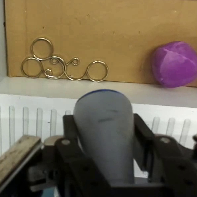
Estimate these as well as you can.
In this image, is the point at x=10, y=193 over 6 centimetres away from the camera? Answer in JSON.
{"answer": true}
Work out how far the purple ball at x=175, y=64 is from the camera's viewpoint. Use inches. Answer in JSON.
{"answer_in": 14.1}
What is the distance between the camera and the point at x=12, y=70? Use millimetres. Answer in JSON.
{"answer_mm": 390}
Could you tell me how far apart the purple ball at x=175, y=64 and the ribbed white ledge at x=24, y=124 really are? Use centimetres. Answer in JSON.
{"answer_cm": 22.2}
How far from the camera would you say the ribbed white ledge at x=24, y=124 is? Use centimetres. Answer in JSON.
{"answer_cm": 32.0}
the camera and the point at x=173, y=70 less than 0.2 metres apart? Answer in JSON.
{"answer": false}
